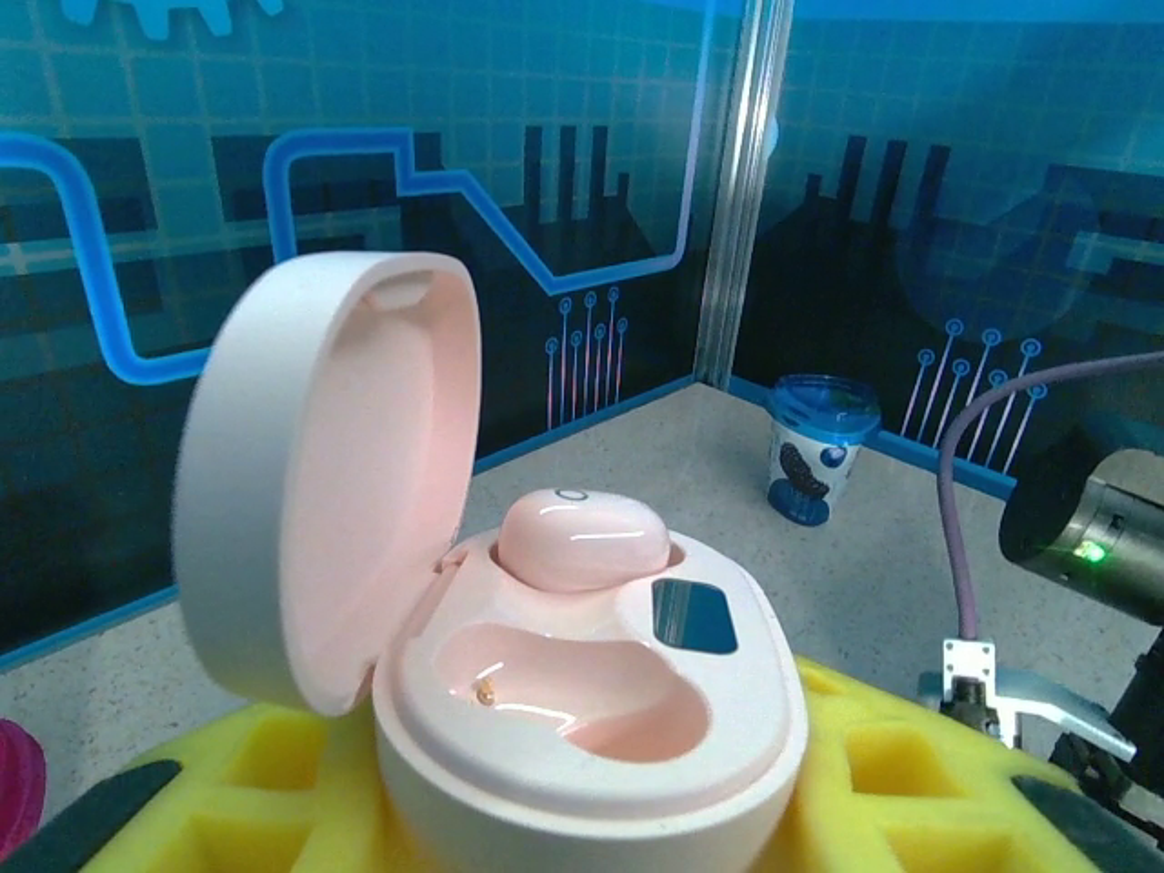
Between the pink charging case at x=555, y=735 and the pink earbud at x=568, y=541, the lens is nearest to the pink charging case.
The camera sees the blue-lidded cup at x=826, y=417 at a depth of 56.9 cm.
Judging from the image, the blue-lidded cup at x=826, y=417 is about 12.8 cm long.
